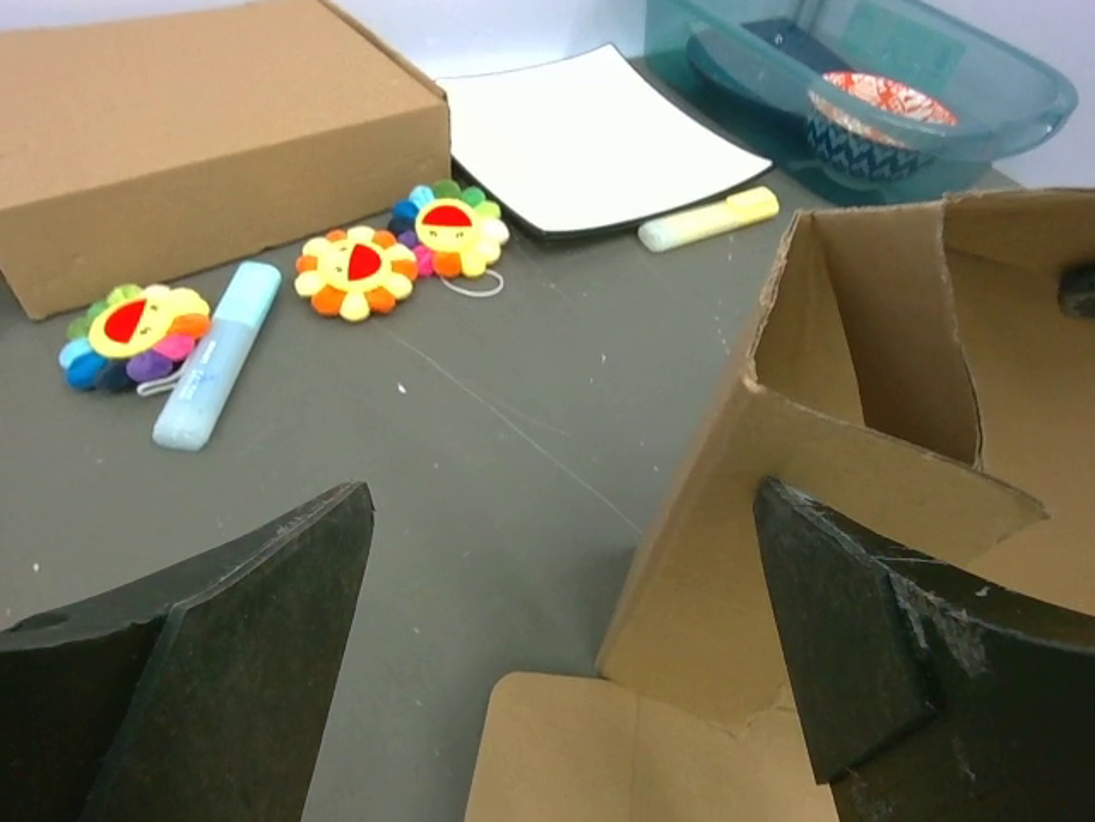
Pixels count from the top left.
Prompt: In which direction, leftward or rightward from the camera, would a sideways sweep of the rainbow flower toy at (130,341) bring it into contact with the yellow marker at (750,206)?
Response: Rightward.

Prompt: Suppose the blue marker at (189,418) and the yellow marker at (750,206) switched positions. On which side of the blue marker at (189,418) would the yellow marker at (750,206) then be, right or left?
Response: Left.

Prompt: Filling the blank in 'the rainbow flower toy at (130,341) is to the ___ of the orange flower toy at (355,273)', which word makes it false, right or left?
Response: Right.

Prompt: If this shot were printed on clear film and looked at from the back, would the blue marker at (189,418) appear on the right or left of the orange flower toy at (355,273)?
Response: Right.

